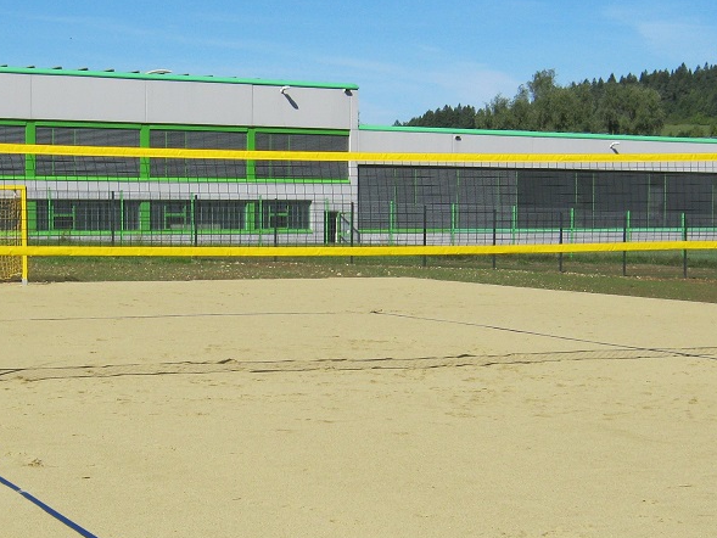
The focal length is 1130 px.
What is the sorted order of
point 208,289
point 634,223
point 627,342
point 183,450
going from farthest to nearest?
1. point 634,223
2. point 208,289
3. point 627,342
4. point 183,450

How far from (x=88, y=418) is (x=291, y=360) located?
10.4ft

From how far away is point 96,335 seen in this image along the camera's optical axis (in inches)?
452

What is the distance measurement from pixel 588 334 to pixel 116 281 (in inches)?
388

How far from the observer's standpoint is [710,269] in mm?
28035

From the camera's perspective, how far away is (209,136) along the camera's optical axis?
39206 mm

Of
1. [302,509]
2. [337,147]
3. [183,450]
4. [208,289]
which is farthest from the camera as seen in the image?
[337,147]

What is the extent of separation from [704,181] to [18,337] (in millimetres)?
33120

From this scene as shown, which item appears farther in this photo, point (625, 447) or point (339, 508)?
point (625, 447)

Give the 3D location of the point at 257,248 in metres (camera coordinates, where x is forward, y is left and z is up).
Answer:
(11.47, 1.03, 0.21)

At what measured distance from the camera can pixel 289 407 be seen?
7.52 meters

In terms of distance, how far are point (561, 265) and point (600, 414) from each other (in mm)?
18738

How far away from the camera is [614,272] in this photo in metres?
27.1

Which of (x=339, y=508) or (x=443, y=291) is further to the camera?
(x=443, y=291)

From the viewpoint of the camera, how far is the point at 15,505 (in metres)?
4.83

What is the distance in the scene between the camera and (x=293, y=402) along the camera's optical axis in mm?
7716

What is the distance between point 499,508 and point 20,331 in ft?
25.5

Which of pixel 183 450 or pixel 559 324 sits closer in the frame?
pixel 183 450

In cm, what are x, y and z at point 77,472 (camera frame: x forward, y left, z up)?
(549, 139, -101)

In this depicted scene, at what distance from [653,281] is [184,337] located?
14.0m

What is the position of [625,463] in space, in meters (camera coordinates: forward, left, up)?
(6.09, -1.40, -1.03)

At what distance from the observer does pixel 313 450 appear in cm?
618

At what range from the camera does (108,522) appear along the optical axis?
4.64 metres
